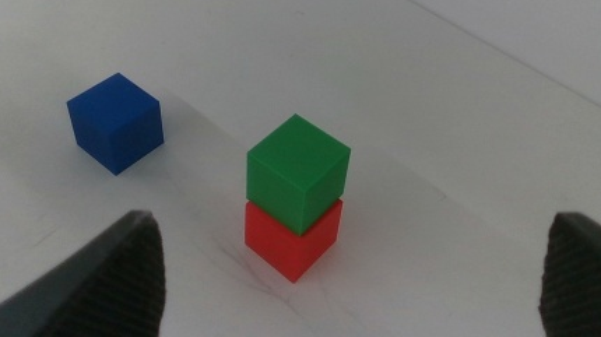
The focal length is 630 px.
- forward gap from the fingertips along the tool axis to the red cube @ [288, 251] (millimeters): 278
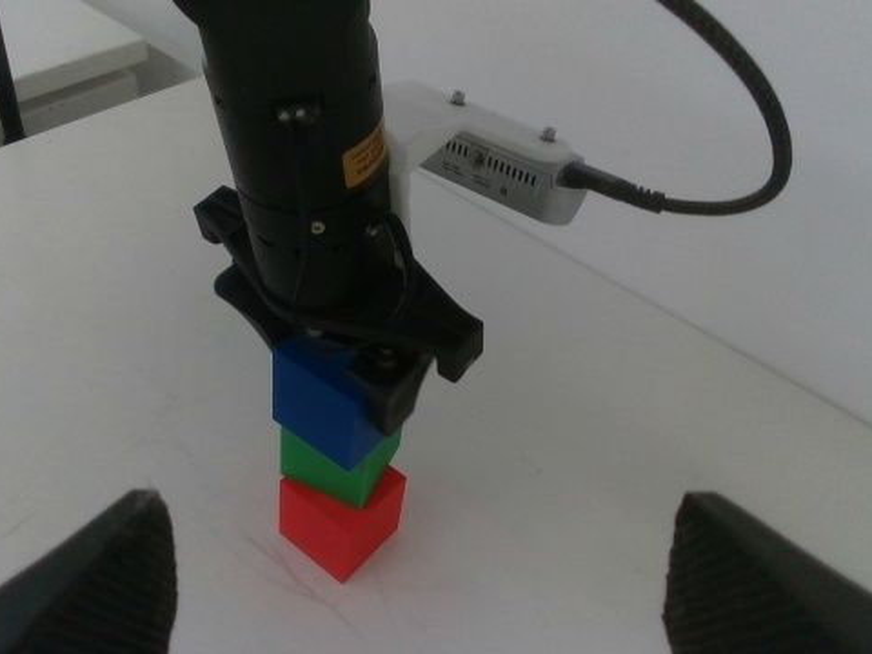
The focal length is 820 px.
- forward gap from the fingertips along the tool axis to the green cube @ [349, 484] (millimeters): 266
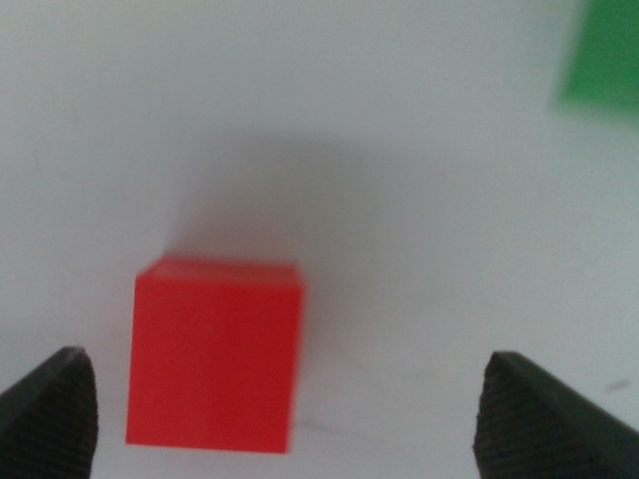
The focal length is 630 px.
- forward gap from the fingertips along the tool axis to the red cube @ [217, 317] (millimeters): 49
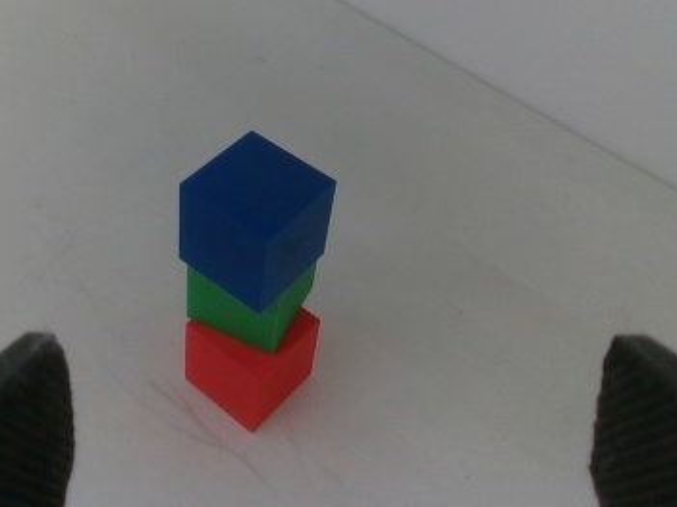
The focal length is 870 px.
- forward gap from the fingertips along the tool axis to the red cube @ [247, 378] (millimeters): 272
